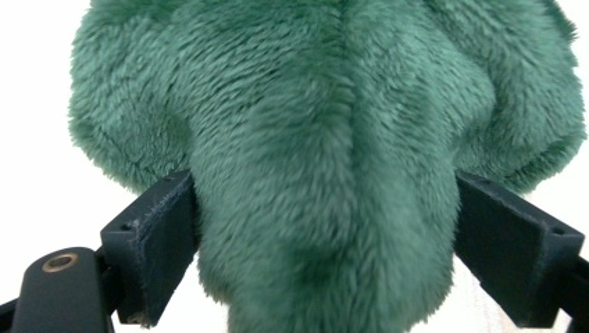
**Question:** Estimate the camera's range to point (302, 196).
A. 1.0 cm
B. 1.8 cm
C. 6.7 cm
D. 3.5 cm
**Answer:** C

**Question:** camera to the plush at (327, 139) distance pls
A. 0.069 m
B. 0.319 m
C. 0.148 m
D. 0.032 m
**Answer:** A

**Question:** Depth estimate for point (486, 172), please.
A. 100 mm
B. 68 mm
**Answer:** A

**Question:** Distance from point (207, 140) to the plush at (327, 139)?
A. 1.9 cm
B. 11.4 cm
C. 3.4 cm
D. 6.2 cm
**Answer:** C

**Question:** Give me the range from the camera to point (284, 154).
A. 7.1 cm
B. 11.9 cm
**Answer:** A

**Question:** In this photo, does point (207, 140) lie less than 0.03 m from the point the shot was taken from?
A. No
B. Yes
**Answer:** A

